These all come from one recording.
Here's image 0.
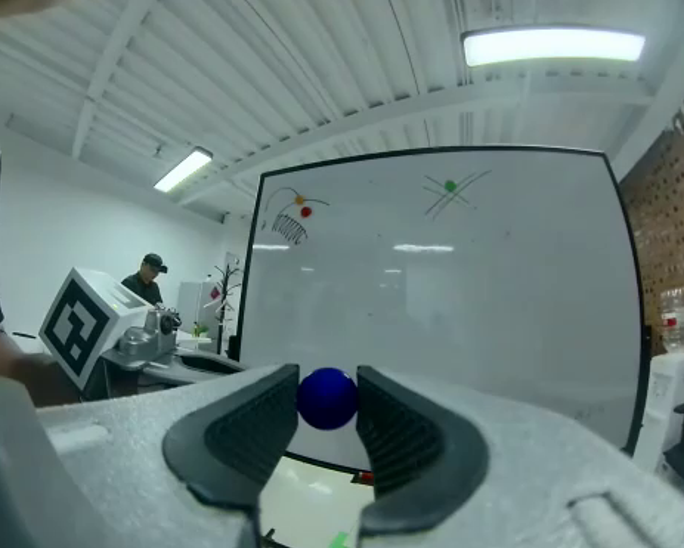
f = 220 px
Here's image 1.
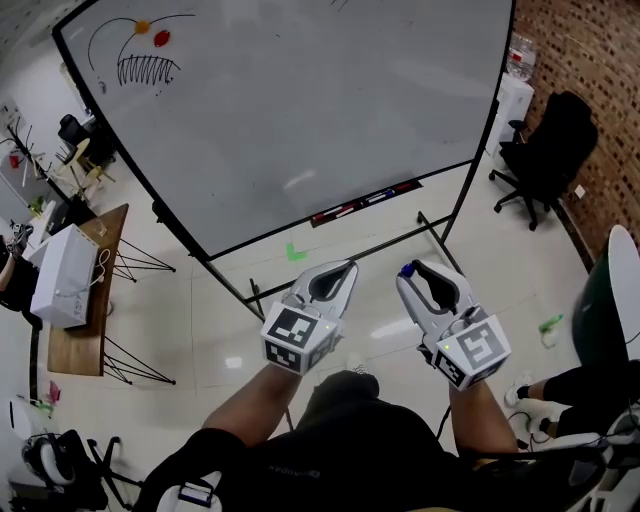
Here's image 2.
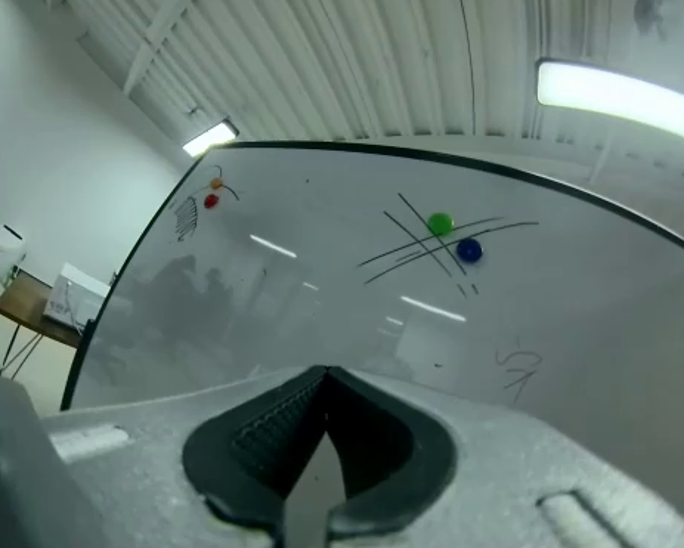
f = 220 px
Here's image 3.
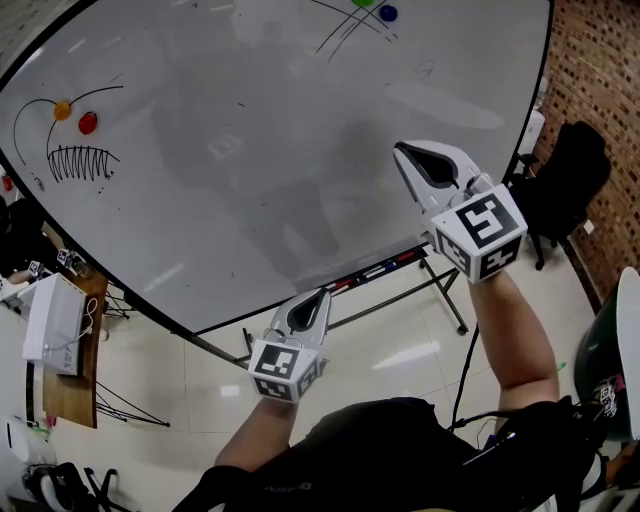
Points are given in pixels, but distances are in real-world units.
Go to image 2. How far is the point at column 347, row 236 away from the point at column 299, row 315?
Roughly 11.8 cm in a straight line.
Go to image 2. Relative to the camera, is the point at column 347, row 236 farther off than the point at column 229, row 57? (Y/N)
N.
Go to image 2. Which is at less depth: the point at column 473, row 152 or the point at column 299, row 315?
The point at column 299, row 315, I think.
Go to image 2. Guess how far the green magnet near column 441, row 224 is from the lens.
Maybe 25.9 cm.
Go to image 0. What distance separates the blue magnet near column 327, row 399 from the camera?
Around 9.7 cm.
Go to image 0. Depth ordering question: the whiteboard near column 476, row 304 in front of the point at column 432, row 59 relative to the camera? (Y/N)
Y.
